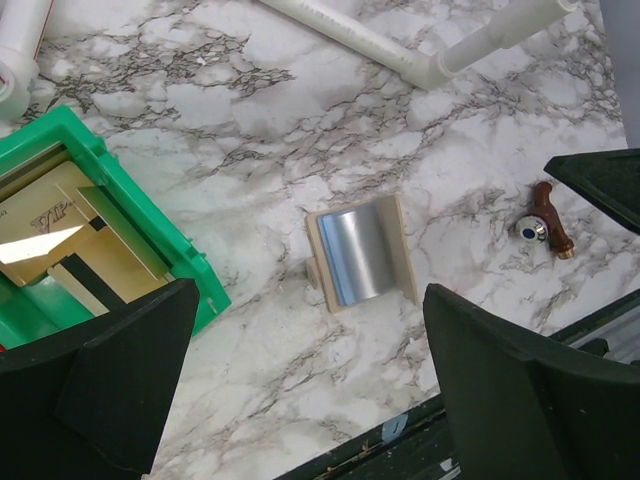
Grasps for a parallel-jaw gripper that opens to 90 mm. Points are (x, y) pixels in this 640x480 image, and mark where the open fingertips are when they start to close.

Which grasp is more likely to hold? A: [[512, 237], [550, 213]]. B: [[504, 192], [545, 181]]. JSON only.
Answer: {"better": "A", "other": "slips"}

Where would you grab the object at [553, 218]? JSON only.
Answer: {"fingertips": [[527, 200], [535, 243]]}

